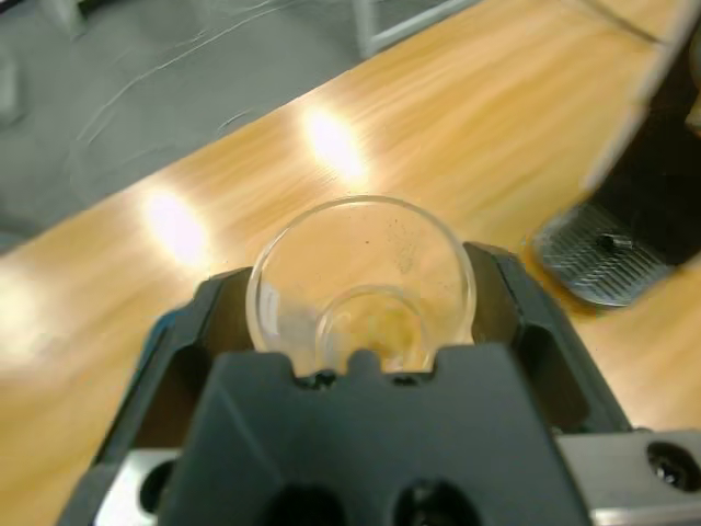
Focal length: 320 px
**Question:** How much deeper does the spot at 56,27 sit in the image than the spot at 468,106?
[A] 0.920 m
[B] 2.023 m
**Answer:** B

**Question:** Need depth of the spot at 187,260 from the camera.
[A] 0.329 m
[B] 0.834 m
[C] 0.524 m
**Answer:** A

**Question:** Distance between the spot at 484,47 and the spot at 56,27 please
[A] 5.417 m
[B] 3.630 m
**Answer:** B

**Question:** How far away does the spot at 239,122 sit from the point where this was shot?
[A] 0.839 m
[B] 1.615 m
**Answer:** B

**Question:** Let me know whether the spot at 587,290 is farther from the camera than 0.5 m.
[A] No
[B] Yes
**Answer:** A

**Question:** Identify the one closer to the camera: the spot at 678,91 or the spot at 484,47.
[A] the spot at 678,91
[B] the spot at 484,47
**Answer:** A

